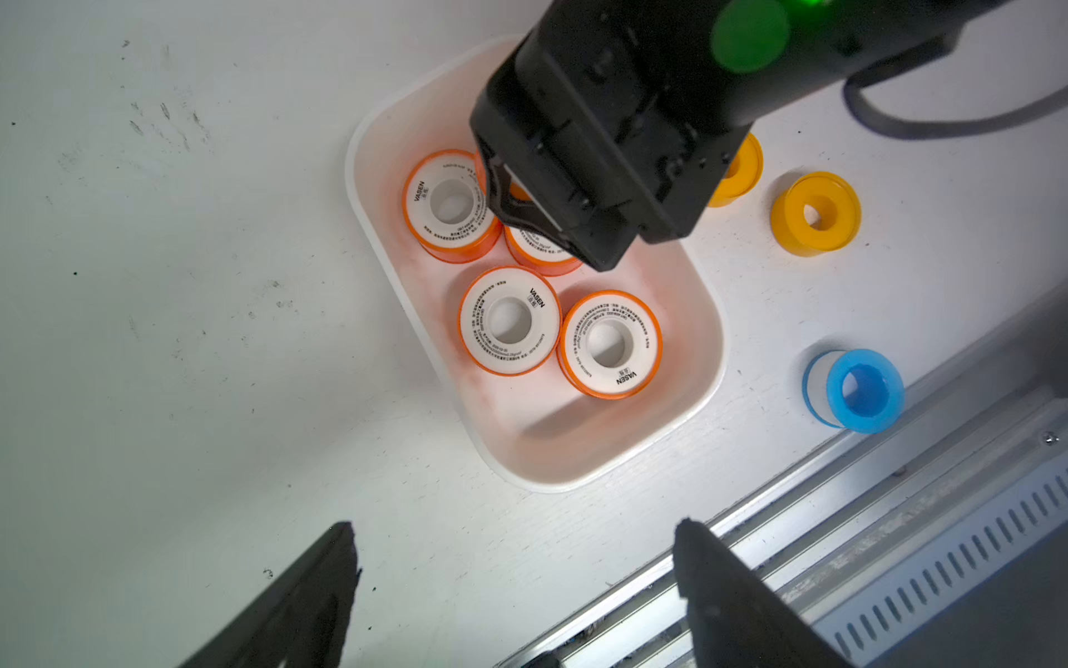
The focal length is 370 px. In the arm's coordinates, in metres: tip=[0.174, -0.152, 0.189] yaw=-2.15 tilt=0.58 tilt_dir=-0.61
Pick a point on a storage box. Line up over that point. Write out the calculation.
Storage box: at (548, 427)
Where the gripper would land: (524, 432)
Offset right in the image ≈ 0.017 m
Offset up in the image ≈ 0.003 m
Image right, in the arm's axes = (cos(yaw), sin(yaw)) = (cos(-2.15), sin(-2.15)) = (-0.547, -0.837)
Image up, in the arm's axes = (-sin(yaw), cos(yaw)) = (0.837, -0.547)
Move = offset right × image right + offset up × image up = 0.017 × (-0.547, -0.837) + 0.003 × (0.837, -0.547) = (-0.007, -0.016) m
Target = tip + move = (0.174, -0.152) + (-0.007, -0.016) = (0.167, -0.168) m
Length of the move = √((-0.007)² + (-0.016)²) = 0.017 m
Already lined up (within 0.02 m)? 0.017 < 0.02, so yes
